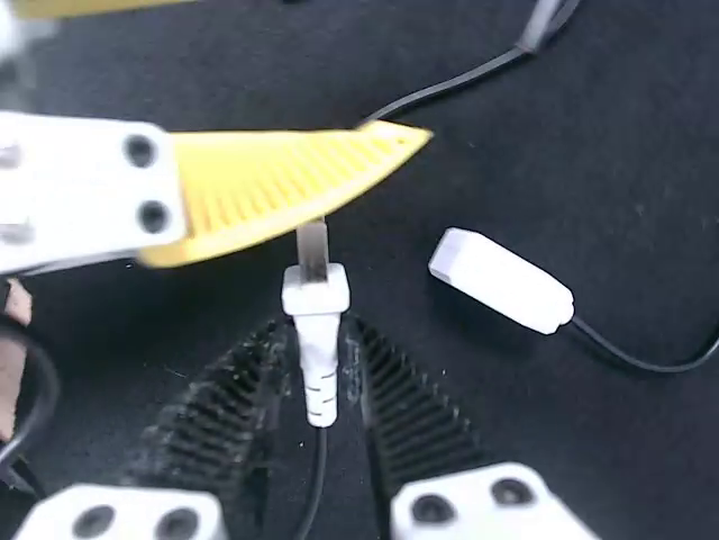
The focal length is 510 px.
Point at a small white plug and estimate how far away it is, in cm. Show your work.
Position in the image: (467, 261)
Edge pixels: (438, 244), (569, 318)
Size in the image = √((569 − 438)² + (318 − 244)²) = 150 px
Real size ≈ 5.5 cm
Depth = focal length × real size ÷ size in the image = 510 × 5.5 ÷ 150 = 18.7 cm
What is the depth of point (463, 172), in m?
0.206
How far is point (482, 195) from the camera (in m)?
0.208
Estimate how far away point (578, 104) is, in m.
0.205
